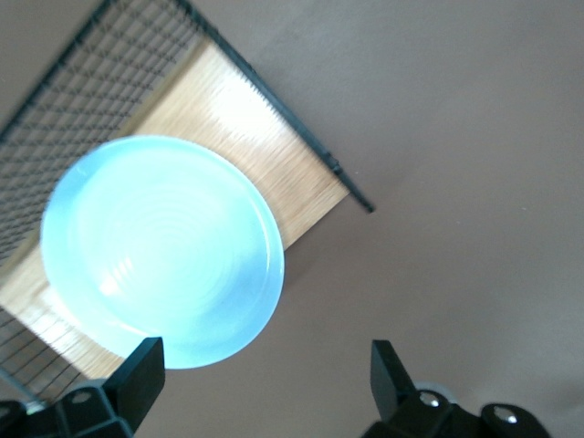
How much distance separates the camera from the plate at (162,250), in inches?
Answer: 10.9 inches
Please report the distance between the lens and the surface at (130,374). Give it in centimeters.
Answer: 11.9 centimeters
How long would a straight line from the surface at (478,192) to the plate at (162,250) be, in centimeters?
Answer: 35.3 centimeters
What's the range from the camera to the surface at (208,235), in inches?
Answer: 10.7 inches
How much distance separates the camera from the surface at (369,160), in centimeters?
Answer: 41.2 centimeters
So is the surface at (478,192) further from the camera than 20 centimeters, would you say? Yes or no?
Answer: yes
